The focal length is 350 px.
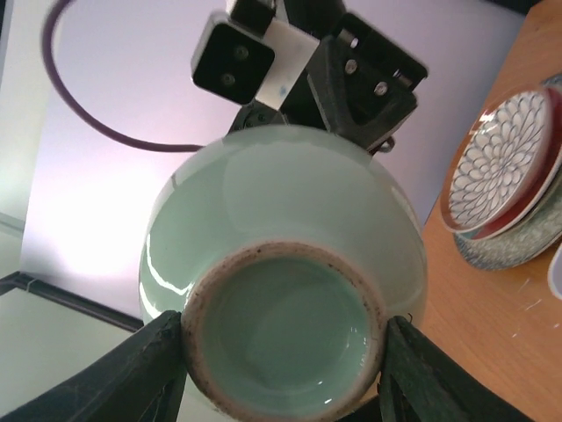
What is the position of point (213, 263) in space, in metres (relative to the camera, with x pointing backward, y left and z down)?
(-0.091, 0.018, 0.014)

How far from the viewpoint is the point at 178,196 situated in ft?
0.36

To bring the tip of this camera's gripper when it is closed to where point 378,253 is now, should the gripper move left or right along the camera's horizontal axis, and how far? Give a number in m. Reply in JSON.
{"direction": "right", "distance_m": 0.027}

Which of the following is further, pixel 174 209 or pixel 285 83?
pixel 285 83

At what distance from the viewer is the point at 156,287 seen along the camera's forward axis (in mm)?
104

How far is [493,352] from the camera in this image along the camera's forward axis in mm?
405

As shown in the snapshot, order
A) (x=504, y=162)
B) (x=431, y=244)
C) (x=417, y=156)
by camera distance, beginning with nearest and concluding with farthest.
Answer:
(x=504, y=162), (x=431, y=244), (x=417, y=156)

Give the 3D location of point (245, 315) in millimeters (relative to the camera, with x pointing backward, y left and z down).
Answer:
(-96, 10, 30)

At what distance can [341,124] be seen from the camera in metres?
0.15

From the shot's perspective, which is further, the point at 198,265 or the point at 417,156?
the point at 417,156

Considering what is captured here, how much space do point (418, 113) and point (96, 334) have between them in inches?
38.77

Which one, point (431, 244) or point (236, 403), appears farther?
point (431, 244)

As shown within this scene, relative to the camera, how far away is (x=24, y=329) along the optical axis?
0.94m

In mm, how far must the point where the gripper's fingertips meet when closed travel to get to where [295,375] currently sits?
16

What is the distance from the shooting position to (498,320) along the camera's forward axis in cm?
41.6

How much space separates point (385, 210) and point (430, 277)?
0.58 meters

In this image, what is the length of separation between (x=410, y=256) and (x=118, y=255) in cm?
90.8

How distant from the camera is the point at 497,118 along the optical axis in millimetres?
490

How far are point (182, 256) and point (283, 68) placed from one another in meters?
0.16

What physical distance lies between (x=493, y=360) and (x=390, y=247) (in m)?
0.40

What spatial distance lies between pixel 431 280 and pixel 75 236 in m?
0.85

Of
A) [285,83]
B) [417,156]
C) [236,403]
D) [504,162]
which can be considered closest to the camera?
[236,403]

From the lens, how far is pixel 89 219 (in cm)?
87.3

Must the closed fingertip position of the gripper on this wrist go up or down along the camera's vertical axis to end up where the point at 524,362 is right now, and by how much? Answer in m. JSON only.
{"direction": "down", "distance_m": 0.128}

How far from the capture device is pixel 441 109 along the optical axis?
0.74 meters

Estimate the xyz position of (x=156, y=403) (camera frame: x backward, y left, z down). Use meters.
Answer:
(-0.063, 0.023, 0.036)

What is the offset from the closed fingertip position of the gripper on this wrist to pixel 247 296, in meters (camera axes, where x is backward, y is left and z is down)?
(0.001, 0.011, -0.009)
